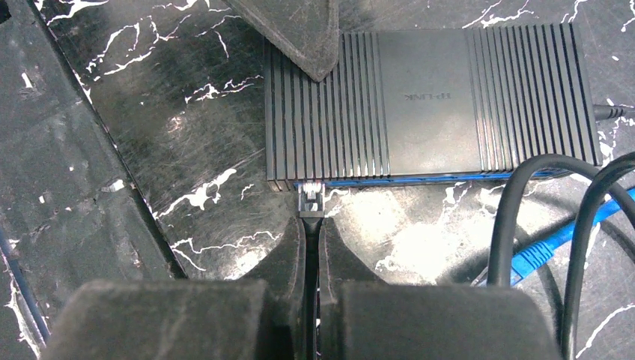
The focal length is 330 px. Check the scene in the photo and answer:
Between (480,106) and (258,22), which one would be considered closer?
(258,22)

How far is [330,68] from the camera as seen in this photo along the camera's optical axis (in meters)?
0.136

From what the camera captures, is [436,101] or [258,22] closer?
[258,22]

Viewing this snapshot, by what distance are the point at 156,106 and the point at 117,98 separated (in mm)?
21

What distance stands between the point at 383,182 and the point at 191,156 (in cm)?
9.4

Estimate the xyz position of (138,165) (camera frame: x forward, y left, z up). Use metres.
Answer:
(0.159, 0.088, 0.009)

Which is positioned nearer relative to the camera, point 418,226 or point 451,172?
point 451,172

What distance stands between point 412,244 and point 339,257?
0.069 m

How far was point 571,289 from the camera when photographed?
142 mm

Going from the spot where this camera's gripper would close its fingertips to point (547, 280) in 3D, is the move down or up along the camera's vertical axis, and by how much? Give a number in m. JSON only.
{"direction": "down", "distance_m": 0.028}

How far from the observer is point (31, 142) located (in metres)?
0.162

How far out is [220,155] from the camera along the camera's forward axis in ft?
0.524

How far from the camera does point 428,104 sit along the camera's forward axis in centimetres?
13.7

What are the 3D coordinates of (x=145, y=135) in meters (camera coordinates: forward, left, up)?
(0.161, 0.086, 0.024)

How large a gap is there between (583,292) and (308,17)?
0.568 feet

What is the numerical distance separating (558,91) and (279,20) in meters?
0.120

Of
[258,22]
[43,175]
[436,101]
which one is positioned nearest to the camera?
[258,22]

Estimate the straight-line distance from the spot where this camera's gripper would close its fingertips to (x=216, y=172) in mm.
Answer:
48

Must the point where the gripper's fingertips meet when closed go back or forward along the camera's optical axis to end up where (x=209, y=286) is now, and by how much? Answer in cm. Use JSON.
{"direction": "back", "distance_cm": 11.5}

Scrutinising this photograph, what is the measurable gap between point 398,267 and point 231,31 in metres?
0.146

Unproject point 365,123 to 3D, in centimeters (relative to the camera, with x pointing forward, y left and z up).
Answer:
(13.6, -2.0, 2.5)

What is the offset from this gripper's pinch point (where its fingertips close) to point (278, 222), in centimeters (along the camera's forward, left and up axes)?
(0.6, 1.1, -0.1)

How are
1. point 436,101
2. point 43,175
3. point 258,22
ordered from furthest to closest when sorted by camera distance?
point 43,175 > point 436,101 > point 258,22

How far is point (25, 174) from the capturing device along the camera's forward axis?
0.160 meters

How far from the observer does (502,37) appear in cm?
14.1

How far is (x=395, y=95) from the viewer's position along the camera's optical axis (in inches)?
5.40

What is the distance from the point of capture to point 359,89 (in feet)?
0.454
